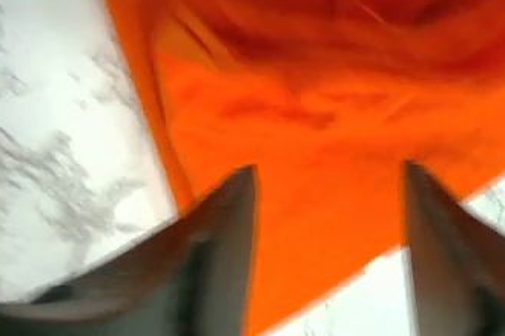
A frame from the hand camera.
axial distance tip to the cloth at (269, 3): 0.093 m
left or right from the fingertips to the cloth: Left
